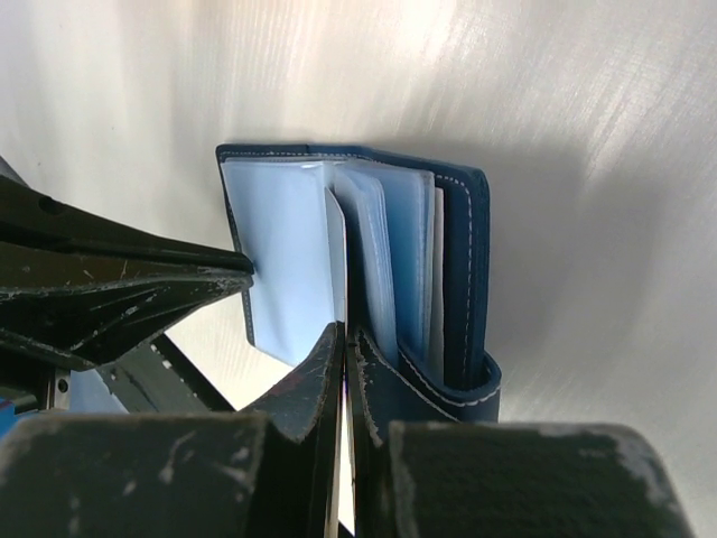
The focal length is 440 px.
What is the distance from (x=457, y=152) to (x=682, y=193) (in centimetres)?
5.9

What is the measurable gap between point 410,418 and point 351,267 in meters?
0.074

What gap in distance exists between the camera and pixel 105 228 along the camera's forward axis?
6.73 inches

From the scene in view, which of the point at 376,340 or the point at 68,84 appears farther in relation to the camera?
the point at 68,84

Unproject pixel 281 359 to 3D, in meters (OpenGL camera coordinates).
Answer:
(-0.039, -0.044, -0.221)

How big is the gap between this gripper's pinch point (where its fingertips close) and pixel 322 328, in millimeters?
40

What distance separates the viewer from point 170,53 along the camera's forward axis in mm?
209

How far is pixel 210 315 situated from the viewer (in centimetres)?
26.4

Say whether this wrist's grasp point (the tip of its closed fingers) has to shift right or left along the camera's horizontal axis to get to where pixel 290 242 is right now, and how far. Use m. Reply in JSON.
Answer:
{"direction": "left", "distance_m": 0.025}

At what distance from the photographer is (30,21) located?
293mm

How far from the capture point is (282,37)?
0.537 feet

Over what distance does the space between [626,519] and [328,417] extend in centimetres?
5.2

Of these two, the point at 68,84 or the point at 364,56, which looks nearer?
the point at 364,56

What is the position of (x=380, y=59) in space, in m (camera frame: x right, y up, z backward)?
(0.007, 0.068, -0.141)

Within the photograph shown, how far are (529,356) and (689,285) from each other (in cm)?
4.9

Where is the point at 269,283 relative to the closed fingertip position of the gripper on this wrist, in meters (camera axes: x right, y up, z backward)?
(-0.038, 0.015, -0.055)

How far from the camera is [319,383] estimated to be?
0.090 metres

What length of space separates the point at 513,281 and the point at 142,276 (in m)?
0.138

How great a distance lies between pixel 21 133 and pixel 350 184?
0.380 m

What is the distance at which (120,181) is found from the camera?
283mm

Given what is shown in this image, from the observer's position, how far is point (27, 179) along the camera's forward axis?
39.8 centimetres

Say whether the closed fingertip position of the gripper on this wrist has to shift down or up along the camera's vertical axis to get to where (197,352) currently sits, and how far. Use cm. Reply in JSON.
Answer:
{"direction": "down", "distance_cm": 3.4}

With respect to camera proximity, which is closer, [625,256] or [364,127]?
[625,256]

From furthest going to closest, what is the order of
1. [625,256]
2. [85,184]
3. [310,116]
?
[85,184]
[310,116]
[625,256]

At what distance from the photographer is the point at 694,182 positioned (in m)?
0.099

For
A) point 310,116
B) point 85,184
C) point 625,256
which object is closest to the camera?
point 625,256

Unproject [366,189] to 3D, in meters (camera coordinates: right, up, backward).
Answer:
(0.002, 0.024, -0.128)
